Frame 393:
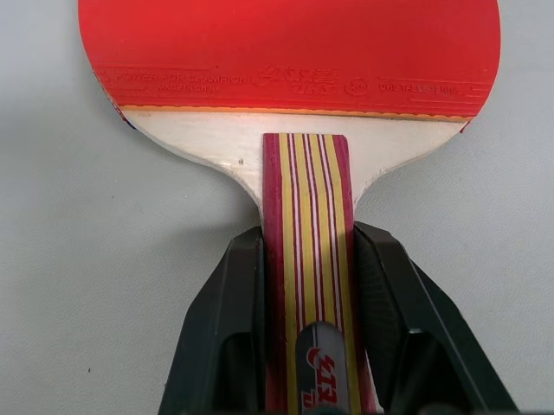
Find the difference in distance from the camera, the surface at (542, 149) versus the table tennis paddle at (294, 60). 2.6cm
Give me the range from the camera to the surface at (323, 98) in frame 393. 10.6cm
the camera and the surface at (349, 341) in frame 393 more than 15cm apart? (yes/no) no
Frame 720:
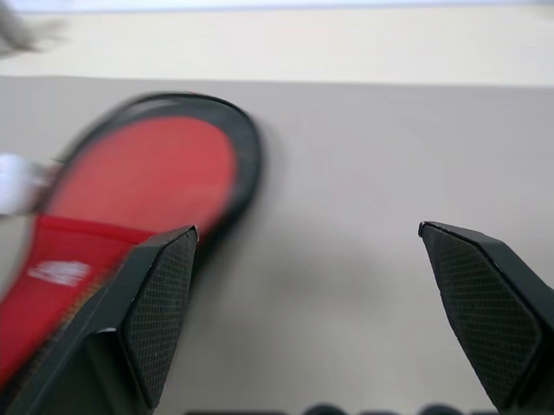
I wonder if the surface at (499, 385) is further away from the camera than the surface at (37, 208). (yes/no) no
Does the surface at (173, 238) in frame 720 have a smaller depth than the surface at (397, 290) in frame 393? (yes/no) no
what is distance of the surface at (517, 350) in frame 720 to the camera 6.4cm
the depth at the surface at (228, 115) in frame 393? 10.2cm
